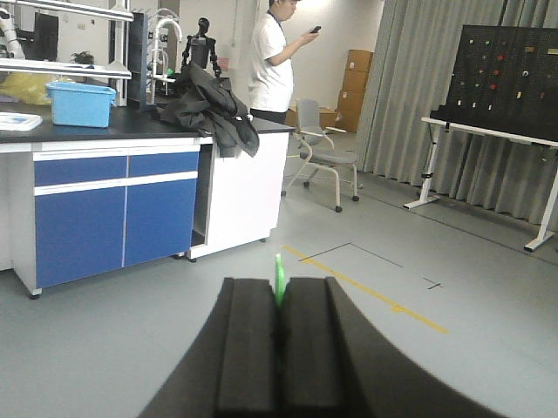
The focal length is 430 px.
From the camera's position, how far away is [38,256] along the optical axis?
70.39 inches

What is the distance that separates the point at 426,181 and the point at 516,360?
2353mm

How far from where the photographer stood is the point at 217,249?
8.273 feet

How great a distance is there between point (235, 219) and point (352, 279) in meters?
0.763

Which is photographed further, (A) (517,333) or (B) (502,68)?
(B) (502,68)

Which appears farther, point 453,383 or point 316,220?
point 316,220

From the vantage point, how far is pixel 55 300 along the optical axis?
1911 mm

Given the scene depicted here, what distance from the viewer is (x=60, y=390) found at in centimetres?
142.6

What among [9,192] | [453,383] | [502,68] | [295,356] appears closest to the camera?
[295,356]

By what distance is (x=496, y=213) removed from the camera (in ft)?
13.355

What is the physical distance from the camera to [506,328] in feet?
7.065

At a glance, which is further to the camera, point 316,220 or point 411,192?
point 411,192

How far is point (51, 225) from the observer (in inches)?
70.15

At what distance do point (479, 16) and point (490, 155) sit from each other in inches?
50.87

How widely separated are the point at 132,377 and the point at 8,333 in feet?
1.826

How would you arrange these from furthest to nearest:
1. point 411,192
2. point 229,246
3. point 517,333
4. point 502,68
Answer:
point 411,192
point 502,68
point 229,246
point 517,333

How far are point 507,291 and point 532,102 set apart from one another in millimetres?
1493

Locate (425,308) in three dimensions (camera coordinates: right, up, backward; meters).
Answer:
(0.764, -0.588, -2.244)

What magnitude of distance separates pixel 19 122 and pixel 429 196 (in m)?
3.600

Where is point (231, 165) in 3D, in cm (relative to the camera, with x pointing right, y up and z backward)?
(-26.2, 16.6, -237.5)

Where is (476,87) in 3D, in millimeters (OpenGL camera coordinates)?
(1570, 864, -3436)

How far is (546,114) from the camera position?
10.288 feet

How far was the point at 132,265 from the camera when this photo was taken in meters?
2.123
